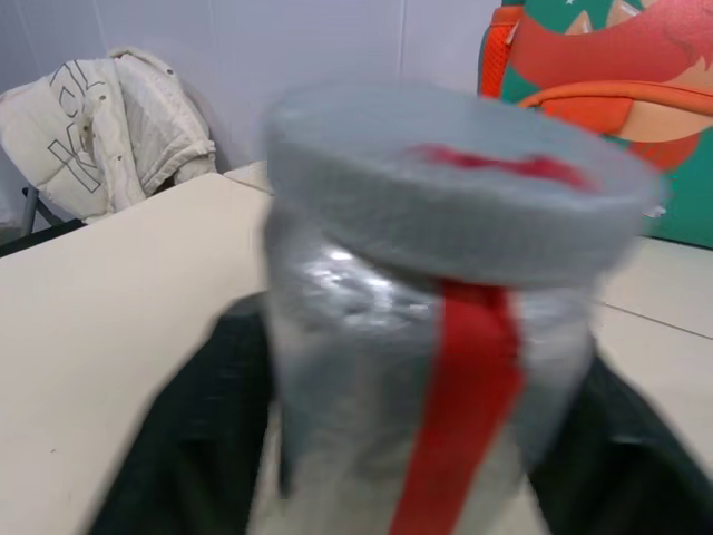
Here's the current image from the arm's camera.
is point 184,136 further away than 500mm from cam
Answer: yes
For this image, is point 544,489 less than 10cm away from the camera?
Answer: yes
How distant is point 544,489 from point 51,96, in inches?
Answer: approximately 39.2in
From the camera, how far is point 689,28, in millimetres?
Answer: approximately 262mm
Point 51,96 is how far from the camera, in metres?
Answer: approximately 0.794m
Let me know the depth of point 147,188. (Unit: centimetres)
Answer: approximately 74.8cm
